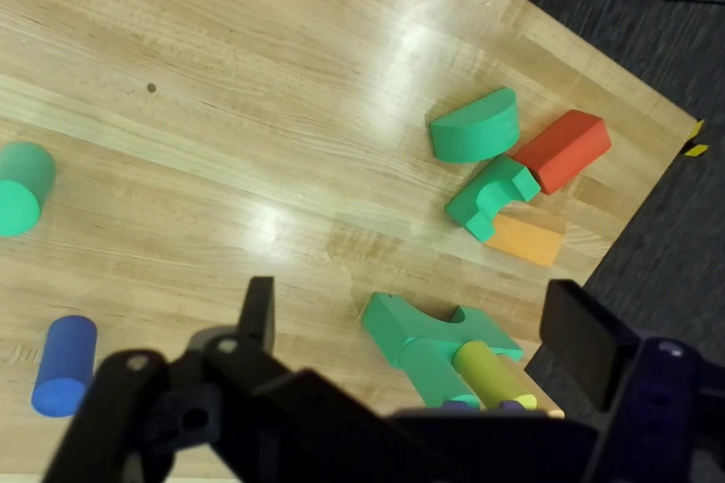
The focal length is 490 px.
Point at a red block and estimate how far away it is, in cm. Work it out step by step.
Pixel: (564, 151)
Edges: (533, 174), (602, 119)
Span in pixels = √((602 - 533)² + (174 - 119)²) = 88 px
Real span ≈ 7.8 cm
Depth = focal length × real span / span in pixels = 490 × 7.8 / 88 = 43.4 cm
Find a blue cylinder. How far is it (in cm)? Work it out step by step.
Pixel: (64, 365)
Edges: (54, 417), (79, 316)
Span in pixels = √((79 - 54)² + (417 - 316)²) = 104 px
Real span ≈ 8.3 cm
Depth = focal length × real span / span in pixels = 490 × 8.3 / 104 = 39.1 cm
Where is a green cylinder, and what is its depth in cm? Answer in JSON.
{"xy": [6, 201], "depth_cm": 28.5}
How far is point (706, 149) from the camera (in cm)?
208.4
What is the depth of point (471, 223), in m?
0.456
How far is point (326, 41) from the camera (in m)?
0.375
